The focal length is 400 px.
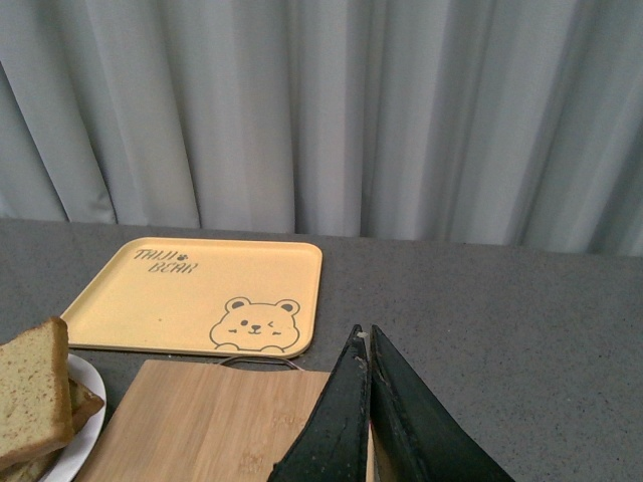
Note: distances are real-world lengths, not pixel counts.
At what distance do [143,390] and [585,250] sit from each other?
67.7 cm

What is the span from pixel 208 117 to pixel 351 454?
591 mm

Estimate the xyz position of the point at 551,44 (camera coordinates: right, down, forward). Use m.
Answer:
(0.286, -0.252, 0.496)

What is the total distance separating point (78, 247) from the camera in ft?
2.115

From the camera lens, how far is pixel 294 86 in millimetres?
575

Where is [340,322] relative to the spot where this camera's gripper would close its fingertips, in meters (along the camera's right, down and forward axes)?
(0.015, 0.073, 0.398)

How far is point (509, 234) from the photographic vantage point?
25.74 inches

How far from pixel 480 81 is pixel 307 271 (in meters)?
0.368

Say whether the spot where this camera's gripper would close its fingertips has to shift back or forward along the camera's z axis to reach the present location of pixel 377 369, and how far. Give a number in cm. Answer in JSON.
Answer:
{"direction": "back", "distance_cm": 1.8}

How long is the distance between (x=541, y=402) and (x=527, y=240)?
0.359 meters

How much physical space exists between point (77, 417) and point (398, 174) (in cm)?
51.5

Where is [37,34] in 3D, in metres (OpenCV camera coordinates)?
(-0.381, -0.283, 0.532)

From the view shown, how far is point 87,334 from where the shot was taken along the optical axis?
0.479 metres

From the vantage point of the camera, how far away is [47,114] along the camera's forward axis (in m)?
0.582

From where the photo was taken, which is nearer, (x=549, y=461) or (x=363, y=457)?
(x=363, y=457)

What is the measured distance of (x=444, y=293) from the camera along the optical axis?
546mm

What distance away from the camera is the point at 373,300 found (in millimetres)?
534

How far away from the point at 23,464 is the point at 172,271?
1.002 ft

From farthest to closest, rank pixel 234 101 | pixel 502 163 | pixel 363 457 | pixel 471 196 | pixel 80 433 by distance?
pixel 471 196, pixel 502 163, pixel 234 101, pixel 80 433, pixel 363 457

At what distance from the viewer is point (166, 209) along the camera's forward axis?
67.0 cm

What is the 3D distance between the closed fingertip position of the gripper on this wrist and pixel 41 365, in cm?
34.6

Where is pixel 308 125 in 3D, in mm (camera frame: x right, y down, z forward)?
(-20, -181, 598)

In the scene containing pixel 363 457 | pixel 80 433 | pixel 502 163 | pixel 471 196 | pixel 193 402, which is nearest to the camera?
pixel 363 457

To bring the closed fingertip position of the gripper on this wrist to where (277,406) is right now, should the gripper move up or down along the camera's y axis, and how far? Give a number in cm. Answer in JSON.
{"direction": "down", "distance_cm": 13.1}

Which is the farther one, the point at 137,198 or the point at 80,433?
the point at 137,198

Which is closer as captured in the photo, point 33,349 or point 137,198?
point 33,349

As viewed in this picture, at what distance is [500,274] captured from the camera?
0.585 m
